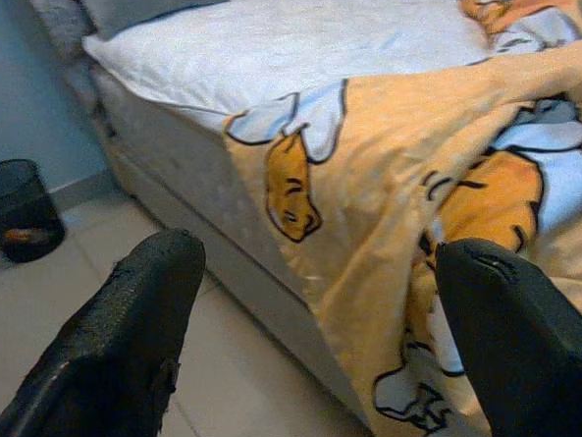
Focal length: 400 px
(1) At what distance from the camera does the duvet located at <383, 183> appear? In centimeters, please. Digits only.
Solution: 44.1
(2) What's the 3D distance the duvet located at <383, 183> to the point at <247, 195>? In centimeters, please. Digits only.
Solution: 32.1
(3) Estimate depth: the point at <286, 402>. In centimeters, please. Digits only.
Solution: 85.1
(4) What's the depth to the point at <250, 405>? In centimeters, please. Digits only.
Solution: 85.5
(5) Is the point at <255, 77> farther from the camera than the point at <40, 18>, or is it the other way around?
Solution: point at <40, 18>
(6) Range to the point at <247, 195>? In centimeters, please. Digits only.
Solution: 70.9
(7) distance from camera to the point at <368, 352>? In centimeters, please. Digits only.
Solution: 49.4
(8) How distant is the point at <40, 18> from the point at <186, 210>? In centimeters, please. Digits only.
Solution: 64.3
